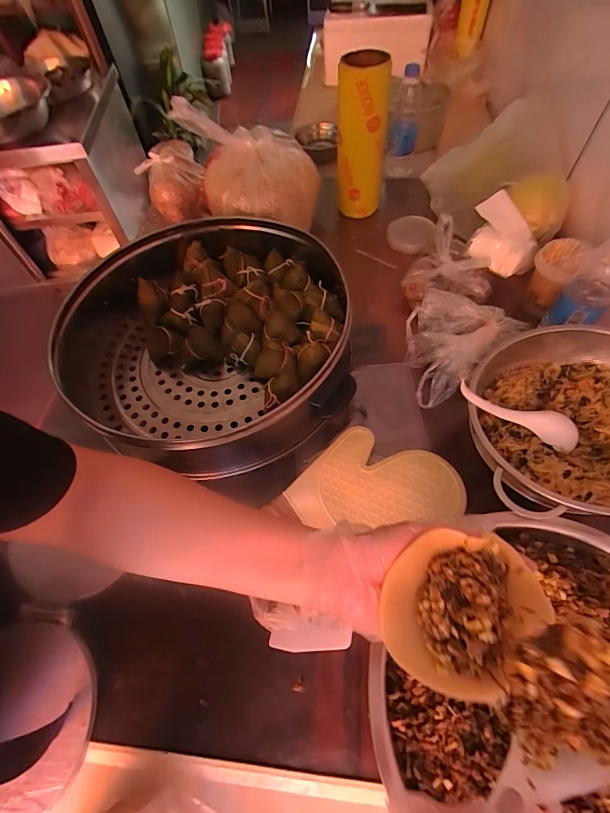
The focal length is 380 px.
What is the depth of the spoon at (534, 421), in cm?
47.2
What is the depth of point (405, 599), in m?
0.27
